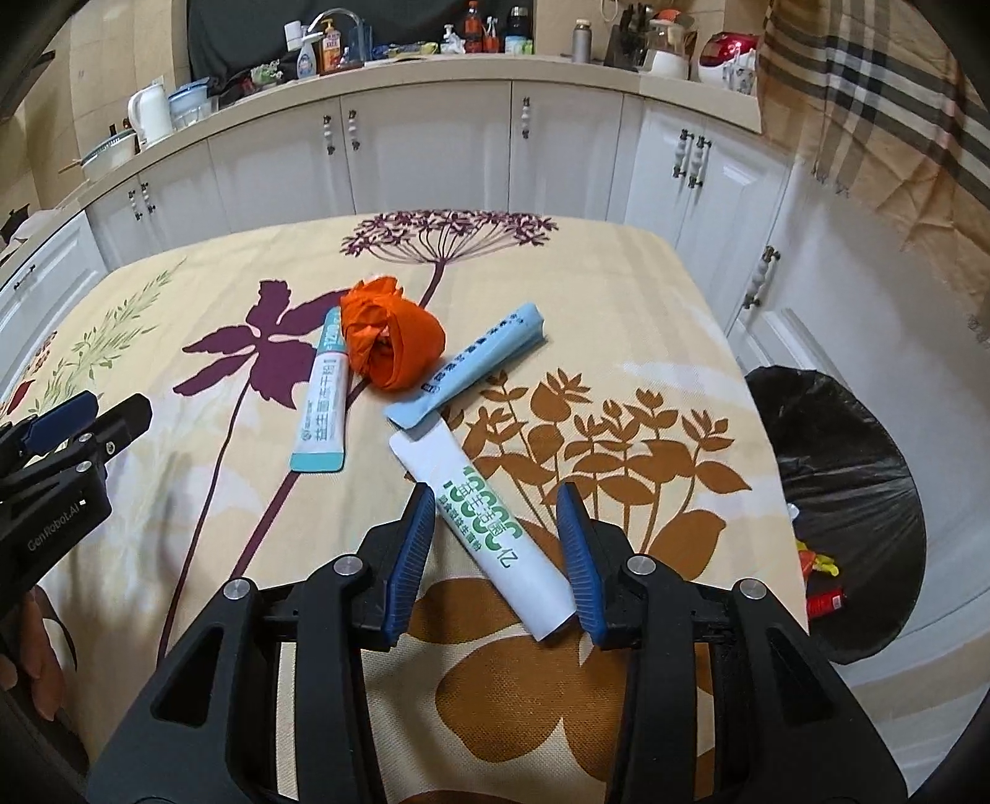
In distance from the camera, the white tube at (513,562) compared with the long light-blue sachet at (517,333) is closer.
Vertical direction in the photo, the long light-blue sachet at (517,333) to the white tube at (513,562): down.
